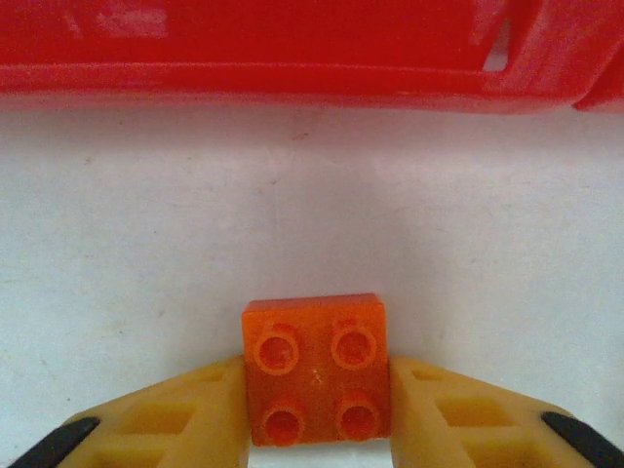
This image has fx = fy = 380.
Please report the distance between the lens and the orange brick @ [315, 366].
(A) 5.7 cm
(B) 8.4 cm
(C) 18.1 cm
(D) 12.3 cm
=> B
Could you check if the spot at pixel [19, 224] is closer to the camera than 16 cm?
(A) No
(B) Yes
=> B
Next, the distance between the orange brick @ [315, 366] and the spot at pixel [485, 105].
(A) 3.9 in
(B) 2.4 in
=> B
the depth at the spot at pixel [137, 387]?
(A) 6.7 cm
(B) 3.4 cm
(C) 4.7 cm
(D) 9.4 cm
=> D
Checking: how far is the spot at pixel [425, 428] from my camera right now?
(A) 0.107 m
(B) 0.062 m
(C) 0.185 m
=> B
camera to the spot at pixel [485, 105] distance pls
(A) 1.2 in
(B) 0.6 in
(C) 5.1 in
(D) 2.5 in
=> D
